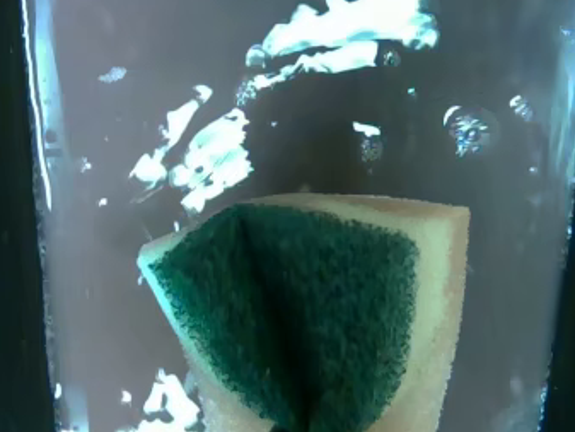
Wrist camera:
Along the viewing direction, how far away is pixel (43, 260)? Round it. Pixel (43, 260) sits 18 cm from the camera.
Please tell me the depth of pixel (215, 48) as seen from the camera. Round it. The distance between the lens and pixel (215, 48) is 17 cm.
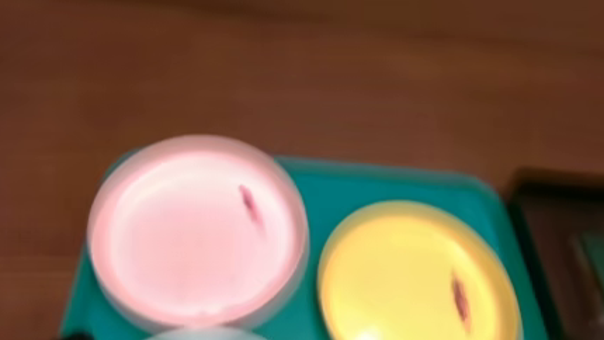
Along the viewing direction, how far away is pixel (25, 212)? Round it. Pixel (25, 212) sits 41 cm from the camera.
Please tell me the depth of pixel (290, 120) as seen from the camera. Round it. The distance between the lens and pixel (290, 120) is 53 cm.
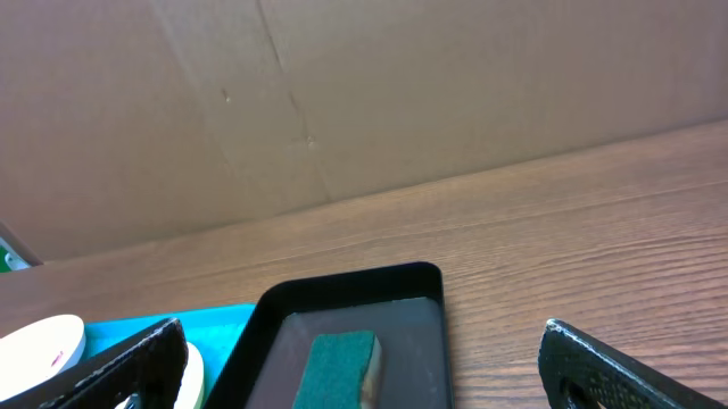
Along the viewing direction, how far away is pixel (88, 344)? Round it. Pixel (88, 344) sits 46 cm from the camera.
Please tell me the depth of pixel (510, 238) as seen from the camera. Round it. The distance between the lens and pixel (510, 238) is 42 cm.
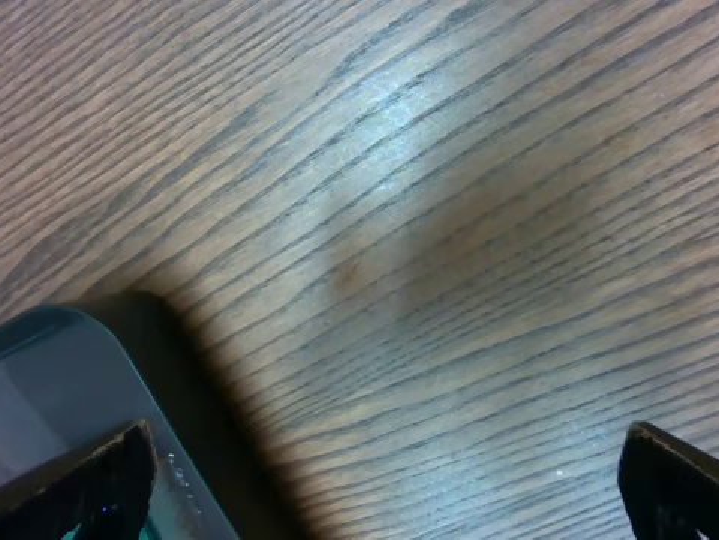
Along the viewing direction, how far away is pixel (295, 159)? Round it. Pixel (295, 159) sits 18 cm from the camera.
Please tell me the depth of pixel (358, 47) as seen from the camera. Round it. The distance between the lens and pixel (358, 47) is 17 cm.
